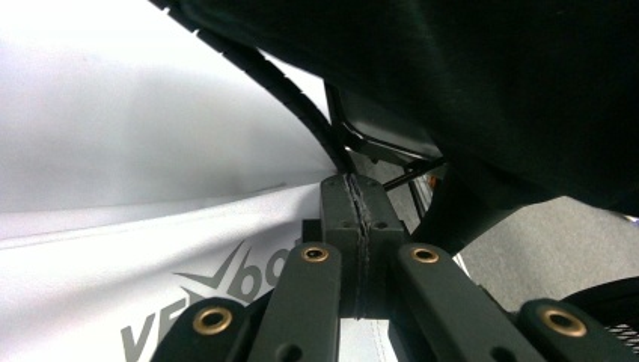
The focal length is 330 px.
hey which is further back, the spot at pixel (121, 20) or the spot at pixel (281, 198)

The spot at pixel (121, 20)

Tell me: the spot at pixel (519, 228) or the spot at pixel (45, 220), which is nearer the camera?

The spot at pixel (45, 220)

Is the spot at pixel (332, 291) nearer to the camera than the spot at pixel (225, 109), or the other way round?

The spot at pixel (332, 291)

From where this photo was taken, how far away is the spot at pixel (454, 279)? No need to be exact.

64 mm

